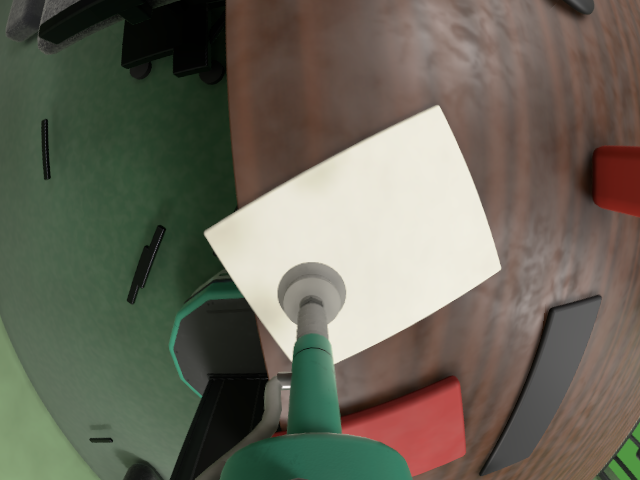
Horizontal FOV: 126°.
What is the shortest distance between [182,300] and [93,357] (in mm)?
764

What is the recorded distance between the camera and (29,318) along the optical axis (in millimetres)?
1081

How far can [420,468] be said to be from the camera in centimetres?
32.0

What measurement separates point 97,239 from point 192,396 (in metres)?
0.868

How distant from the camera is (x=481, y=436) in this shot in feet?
1.123

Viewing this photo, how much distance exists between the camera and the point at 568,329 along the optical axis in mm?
288

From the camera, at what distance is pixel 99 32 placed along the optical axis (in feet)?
2.569

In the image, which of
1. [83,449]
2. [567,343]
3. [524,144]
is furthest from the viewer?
[83,449]

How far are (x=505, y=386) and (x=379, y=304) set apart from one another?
257 millimetres

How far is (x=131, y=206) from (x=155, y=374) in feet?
2.686

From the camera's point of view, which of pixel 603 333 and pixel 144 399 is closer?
pixel 603 333

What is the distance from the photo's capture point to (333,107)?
228 mm

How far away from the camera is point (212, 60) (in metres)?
0.847

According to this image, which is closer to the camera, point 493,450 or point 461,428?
point 461,428

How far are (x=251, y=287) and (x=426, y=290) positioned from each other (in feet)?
0.540

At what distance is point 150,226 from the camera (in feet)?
3.295

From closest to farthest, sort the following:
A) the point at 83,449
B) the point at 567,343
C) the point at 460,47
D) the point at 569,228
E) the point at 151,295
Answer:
the point at 460,47 < the point at 569,228 < the point at 567,343 < the point at 151,295 < the point at 83,449

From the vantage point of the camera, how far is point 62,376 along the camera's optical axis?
118.0 centimetres

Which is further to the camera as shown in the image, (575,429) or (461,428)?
(575,429)

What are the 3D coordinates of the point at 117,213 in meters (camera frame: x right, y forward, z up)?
(-0.823, 0.984, 0.108)

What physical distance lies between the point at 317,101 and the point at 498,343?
336 mm

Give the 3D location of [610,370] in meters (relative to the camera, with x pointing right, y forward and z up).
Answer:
(0.616, 0.349, -0.277)

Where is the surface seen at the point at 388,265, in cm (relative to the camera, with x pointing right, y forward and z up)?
(6.2, 25.7, -2.3)
